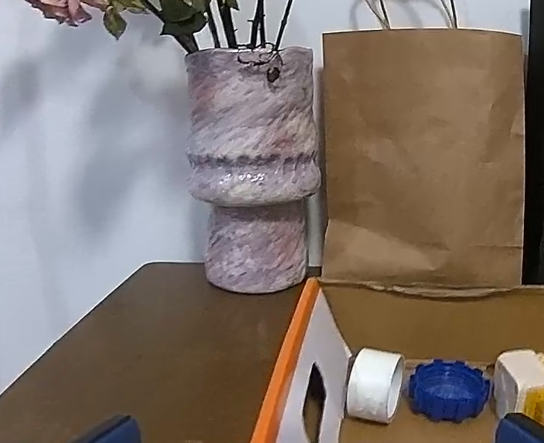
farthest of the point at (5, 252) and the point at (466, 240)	the point at (5, 252)
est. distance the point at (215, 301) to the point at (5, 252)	39.3 centimeters
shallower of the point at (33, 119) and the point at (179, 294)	the point at (179, 294)
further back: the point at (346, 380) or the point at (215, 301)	the point at (215, 301)
